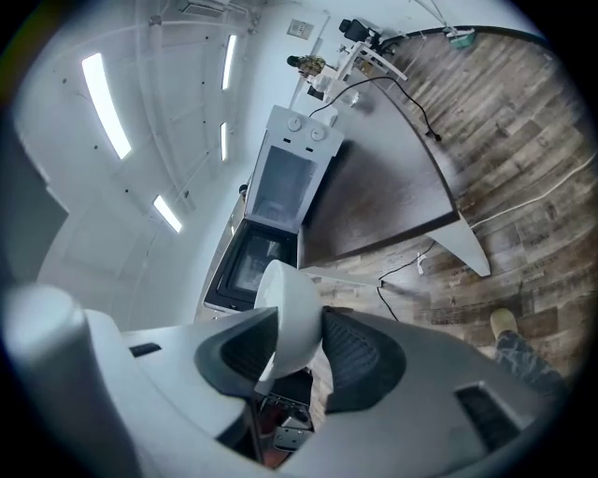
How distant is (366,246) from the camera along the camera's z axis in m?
0.209

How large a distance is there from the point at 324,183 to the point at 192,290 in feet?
13.553

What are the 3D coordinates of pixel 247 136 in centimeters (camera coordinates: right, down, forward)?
(-174.9, -331.8, 387.7)

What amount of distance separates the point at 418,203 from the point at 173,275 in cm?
444.3

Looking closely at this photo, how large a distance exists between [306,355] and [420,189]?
0.681 ft

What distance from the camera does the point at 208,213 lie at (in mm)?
3745

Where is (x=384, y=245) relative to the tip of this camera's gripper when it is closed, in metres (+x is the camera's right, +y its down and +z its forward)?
(0.129, -0.042, 0.082)

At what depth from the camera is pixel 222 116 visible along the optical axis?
2.977 m

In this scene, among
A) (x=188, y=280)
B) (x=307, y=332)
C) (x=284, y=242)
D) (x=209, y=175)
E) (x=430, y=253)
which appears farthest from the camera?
(x=209, y=175)

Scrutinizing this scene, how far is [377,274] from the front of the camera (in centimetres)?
102.1

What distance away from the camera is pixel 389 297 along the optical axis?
84.9 cm

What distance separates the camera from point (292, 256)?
1.628ft

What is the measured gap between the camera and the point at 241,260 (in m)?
0.411

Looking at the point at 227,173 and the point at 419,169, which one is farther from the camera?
the point at 227,173

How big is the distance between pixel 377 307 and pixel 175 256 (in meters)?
4.344

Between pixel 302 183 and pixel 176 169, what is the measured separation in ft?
12.122

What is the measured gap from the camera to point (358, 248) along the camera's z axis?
22.8 centimetres

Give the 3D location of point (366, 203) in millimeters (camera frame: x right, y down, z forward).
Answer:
(117, -60, 232)

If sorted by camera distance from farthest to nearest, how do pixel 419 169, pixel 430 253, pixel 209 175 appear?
pixel 209 175 → pixel 430 253 → pixel 419 169

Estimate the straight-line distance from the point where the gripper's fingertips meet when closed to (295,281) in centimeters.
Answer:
2.0

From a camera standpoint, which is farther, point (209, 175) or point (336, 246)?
point (209, 175)

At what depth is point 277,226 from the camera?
0.570 meters

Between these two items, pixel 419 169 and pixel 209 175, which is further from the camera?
pixel 209 175

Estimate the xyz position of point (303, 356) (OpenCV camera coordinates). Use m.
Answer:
(0.002, 0.092, 0.090)

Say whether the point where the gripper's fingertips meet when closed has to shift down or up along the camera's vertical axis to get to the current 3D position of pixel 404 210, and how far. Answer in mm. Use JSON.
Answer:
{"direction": "up", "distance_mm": 88}

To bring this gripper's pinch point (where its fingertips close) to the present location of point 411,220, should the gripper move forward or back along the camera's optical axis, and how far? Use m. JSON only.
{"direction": "forward", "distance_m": 0.034}

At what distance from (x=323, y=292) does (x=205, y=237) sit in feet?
11.664
